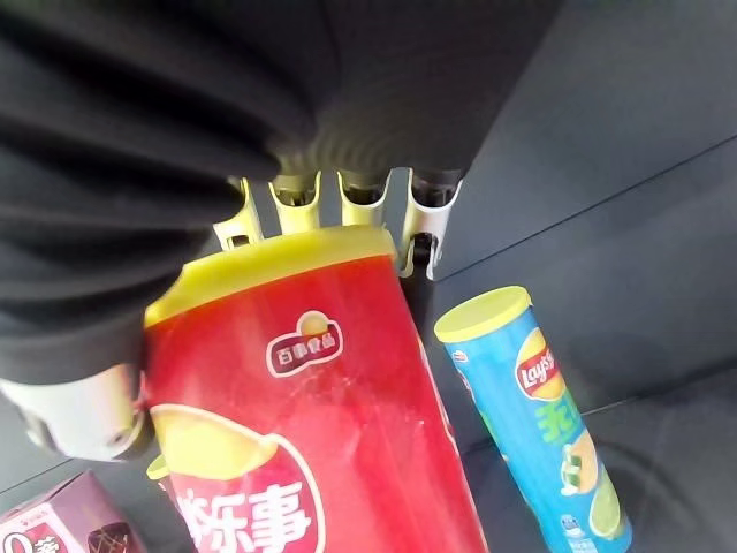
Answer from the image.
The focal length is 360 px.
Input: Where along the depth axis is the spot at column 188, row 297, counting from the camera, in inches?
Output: 4
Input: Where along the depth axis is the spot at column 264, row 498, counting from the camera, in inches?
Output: 3
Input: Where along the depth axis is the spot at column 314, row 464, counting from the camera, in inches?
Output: 4
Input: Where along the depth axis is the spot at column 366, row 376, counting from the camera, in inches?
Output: 4
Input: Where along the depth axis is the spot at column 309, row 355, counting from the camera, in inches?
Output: 4
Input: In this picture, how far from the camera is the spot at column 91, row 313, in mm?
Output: 61
